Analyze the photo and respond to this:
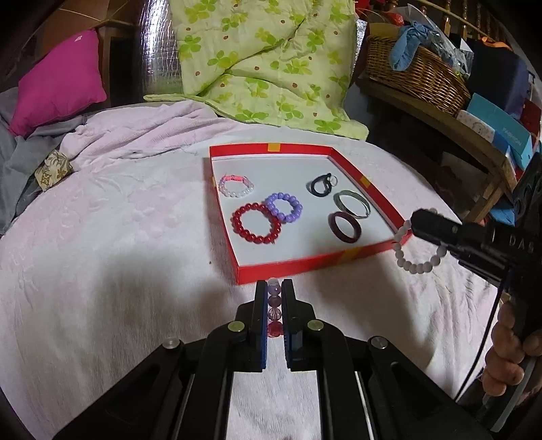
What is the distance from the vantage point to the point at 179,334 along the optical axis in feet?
0.507

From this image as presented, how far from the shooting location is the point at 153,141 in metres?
0.386

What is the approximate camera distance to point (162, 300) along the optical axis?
17.3 centimetres

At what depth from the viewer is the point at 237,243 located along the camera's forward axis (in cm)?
23.0

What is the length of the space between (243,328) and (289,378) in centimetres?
11.2

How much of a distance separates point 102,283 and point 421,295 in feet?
1.280

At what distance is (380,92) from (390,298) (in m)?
0.875

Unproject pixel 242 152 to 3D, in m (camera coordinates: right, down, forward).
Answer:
(-0.053, -0.150, 0.367)

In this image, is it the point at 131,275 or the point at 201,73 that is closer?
the point at 131,275

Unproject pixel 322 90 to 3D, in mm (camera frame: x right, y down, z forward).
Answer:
(210, -579, 688)

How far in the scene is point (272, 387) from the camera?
13.8 cm

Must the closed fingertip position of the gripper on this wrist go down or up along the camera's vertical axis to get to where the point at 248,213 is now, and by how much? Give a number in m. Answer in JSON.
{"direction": "up", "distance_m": 0.060}

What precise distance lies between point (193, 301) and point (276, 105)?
701 millimetres

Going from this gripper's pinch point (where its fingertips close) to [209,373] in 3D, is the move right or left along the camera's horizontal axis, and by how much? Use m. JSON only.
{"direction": "left", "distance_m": 0.019}

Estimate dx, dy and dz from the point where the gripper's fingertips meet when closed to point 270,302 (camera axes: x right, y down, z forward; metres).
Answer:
(0.000, 0.006, -0.015)

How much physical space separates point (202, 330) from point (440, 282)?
333mm

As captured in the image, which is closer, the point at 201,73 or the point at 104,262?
the point at 104,262

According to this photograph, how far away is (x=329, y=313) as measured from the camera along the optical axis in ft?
0.630

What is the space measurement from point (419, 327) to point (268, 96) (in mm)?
785

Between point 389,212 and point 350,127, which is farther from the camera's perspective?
point 350,127

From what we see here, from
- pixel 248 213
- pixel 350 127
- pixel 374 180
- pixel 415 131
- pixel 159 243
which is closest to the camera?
pixel 159 243

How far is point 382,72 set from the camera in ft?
1.723

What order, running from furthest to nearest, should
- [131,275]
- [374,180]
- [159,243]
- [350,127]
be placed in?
1. [350,127]
2. [374,180]
3. [159,243]
4. [131,275]

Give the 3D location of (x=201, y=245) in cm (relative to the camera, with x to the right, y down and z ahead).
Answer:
(-7.9, 1.5, 22.8)

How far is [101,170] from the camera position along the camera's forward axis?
12.53 inches

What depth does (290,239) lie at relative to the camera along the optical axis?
9.69 inches

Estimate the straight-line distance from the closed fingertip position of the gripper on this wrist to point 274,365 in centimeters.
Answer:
8.1
